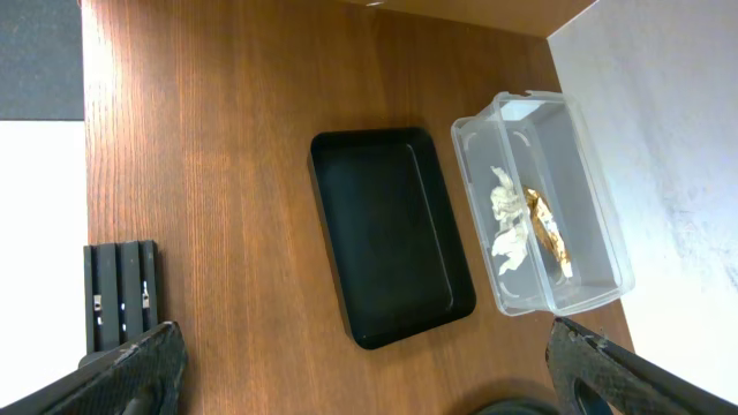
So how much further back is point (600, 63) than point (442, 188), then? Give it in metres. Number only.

0.150

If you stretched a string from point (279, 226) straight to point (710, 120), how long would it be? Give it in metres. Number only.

0.640

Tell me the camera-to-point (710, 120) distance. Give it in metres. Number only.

0.549

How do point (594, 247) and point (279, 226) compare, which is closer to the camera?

point (279, 226)

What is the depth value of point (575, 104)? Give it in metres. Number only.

0.624

